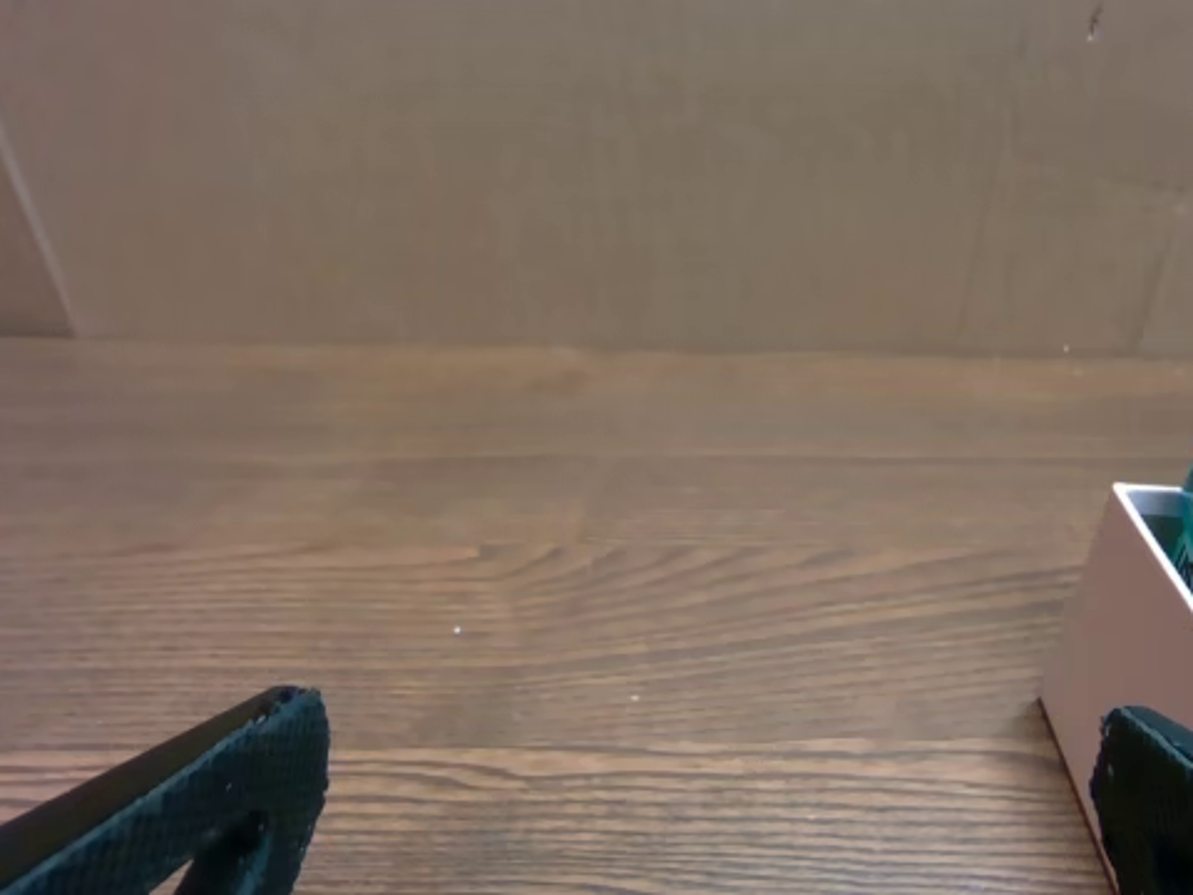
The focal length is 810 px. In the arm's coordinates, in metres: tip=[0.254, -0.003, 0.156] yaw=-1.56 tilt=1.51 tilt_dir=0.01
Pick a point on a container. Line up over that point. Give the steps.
Container: at (1132, 650)
Going straight down, the gripper lands: below the picture
Offset right in the picture ~ 0.140 m
Offset up in the picture ~ 0.124 m
Picture right, in the arm's axes = (cos(yaw), sin(yaw)) = (cos(-1.56), sin(-1.56)) = (0.011, -1.000)
Picture up, in the arm's axes = (-sin(yaw), cos(yaw)) = (1.000, 0.011)
Move = offset right * picture right + offset up * picture up = 0.140 * (0.011, -1.000) + 0.124 * (1.000, 0.011) = (0.126, -0.139) m
Goal = tip + move = (0.254, -0.003) + (0.126, -0.139) = (0.380, -0.142) m
Distance to move = sqrt(0.126**2 + (-0.139)**2) = 0.188 m
Already lined up (within 0.02 m)? 0.188 >= 0.02, so no
